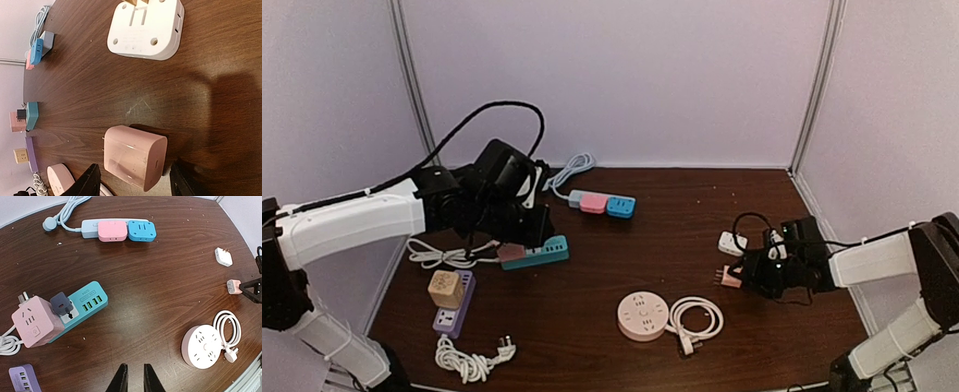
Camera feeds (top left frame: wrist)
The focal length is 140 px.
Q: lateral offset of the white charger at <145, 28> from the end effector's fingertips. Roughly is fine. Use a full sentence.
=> The sideways correction needed to align the end effector with the white charger at <145, 28> is 8 mm to the right.
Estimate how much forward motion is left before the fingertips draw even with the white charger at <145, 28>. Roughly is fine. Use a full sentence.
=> The remaining forward travel before the fingers are even with the white charger at <145, 28> is 45 mm.
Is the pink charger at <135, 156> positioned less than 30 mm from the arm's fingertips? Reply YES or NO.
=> YES.
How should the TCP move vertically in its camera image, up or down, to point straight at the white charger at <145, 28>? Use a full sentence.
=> In the gripper's camera frame, the direction toward the white charger at <145, 28> is up.
